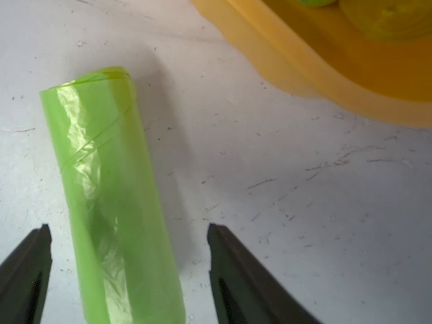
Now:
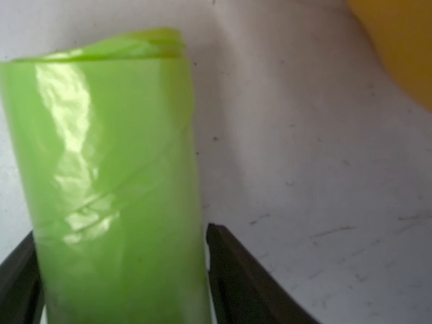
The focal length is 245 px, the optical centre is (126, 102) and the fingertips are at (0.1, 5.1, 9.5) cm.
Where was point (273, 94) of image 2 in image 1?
[200, 96]
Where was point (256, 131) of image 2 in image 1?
[194, 120]
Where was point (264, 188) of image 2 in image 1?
[207, 157]
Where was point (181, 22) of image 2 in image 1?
[138, 62]
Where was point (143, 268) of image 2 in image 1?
[110, 177]
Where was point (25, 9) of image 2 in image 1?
[52, 68]
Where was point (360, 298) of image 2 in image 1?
[293, 233]
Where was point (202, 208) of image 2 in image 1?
[168, 175]
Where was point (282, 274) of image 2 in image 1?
[231, 219]
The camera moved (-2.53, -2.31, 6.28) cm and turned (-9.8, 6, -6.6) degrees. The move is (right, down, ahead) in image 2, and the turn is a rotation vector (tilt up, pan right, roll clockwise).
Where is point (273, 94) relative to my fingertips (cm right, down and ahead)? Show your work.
In image 1: (200, 96)
Lens distortion: small
With the camera's turn undone = (200, 96) rotated by (9.8, -6, 6.6) degrees = (176, 61)
Parallax in x = 176 - 273 = -97 px
Pixels from centre = 176 - 126 = 50 px
Depth = (focal length × move right - pixels from centre × move ahead) / parallax = (245 × (-2.53) - 50 × 6.28) / (-97) = (-619.85 - 314) / (-97) = -933.85 / (-97) = 9.6 cm
Right of the camera = (x - centre x) × depth / focal length = (273 - 126) × 9.6 / 245 = 5.8 cm
Down from the camera = (y - centre y) × depth / focal length = (94 - 102) × 9.6 / 245 = -0.3 cm
Offset = (right, down, depth) - fingertips = (5.8, -0.3, 9.6) - (0.1, 5.1, 9.5) = (5.7, -5.4, 0.1) cm
Between the fingers? no
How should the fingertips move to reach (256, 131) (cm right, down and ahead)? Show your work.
In image 1: (194, 120)
Lens distortion: small
With the camera's turn undone = (194, 120) rotated by (9.8, -6, 6.6) degrees = (167, 84)
Parallax in x = 167 - 256 = -89 px
Pixels from centre = 167 - 126 = 41 px
Depth = (focal length × move right - pixels from centre × move ahead) / parallax = (245 × (-2.53) - 41 × 6.28) / (-89) = (-619.85 - 257.48) / (-89) = -877.33 / (-89) = 9.9 cm
Right of the camera = (x - centre x) × depth / focal length = (256 - 126) × 9.9 / 245 = 5.3 cm
Down from the camera = (y - centre y) × depth / focal length = (131 - 102) × 9.9 / 245 = 1.2 cm
Offset = (right, down, depth) - fingertips = (5.3, 1.2, 9.9) - (0.1, 5.1, 9.5) = (5.2, -3.9, 0.4) cm
Between the fingers? no
